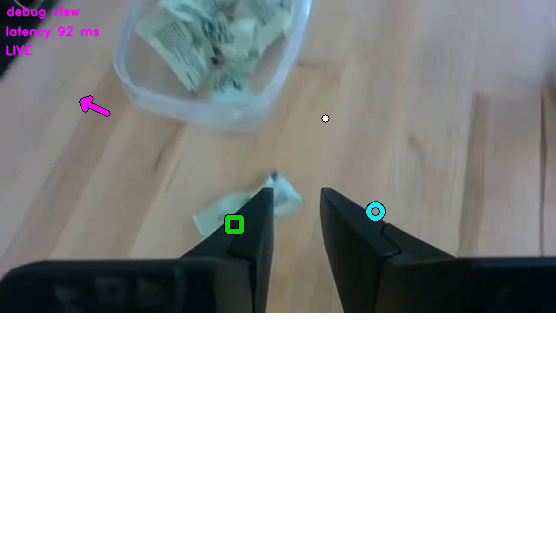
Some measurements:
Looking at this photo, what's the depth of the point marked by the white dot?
185 mm
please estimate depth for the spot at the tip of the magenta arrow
193 mm
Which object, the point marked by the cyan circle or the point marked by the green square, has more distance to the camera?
the point marked by the cyan circle
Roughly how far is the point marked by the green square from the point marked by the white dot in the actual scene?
126 mm
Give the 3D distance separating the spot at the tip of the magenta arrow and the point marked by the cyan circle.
206 mm
